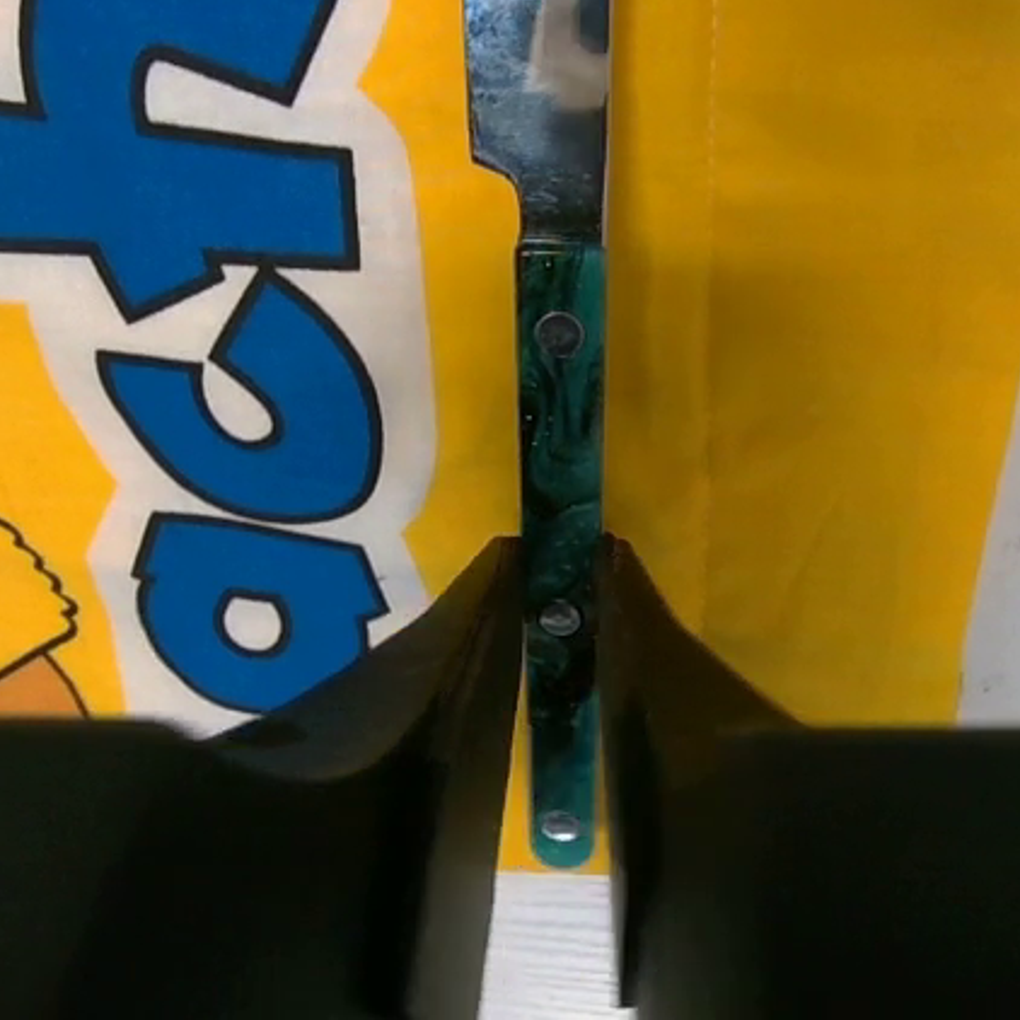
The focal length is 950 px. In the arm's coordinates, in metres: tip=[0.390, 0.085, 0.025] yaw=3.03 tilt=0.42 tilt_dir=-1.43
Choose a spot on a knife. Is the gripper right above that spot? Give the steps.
Knife: pixel (559, 368)
Spot straight below the gripper: (560, 559)
Gap right in the image ≈ 0.001 m
Gap up in the image ≈ 0.034 m
Image right, in the arm's axes = (cos(yaw), sin(yaw)) = (cos(3.03), sin(3.03)) = (-0.994, 0.111)
Image up, in the arm's axes = (-sin(yaw), cos(yaw)) = (-0.111, -0.994)
Move = gap right × image right + gap up × image up = 0.001 × (-0.994, 0.111) + 0.034 × (-0.111, -0.994) = (-0.005, -0.034) m
New position = tip + move = (0.390, 0.085) + (-0.005, -0.034) = (0.385, 0.051) m
Length of the move = √((-0.005)² + (-0.034)²) = 0.034 m
Lined up (within 0.02 m)? 0.034 ≥ 0.02, so no
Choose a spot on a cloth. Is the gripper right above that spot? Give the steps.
Cloth: pixel (866, 296)
Spot straight below the gripper: (560, 559)
Gap right in the image ≈ 0.044 m
Gap up in the image ≈ 0.041 m
Image right, in the arm's axes = (cos(yaw), sin(yaw)) = (cos(3.03), sin(3.03)) = (-0.994, 0.111)
Image up, in the arm's axes = (-sin(yaw), cos(yaw)) = (-0.111, -0.994)
Move = gap right × image right + gap up × image up = 0.044 × (-0.994, 0.111) + 0.041 × (-0.111, -0.994) = (-0.048, -0.036) m
New position = tip + move = (0.390, 0.085) + (-0.048, -0.036) = (0.342, 0.049) m
Length of the move = √((-0.048)² + (-0.036)²) = 0.060 m
Lined up (within 0.02 m)? 0.060 ≥ 0.02, so no
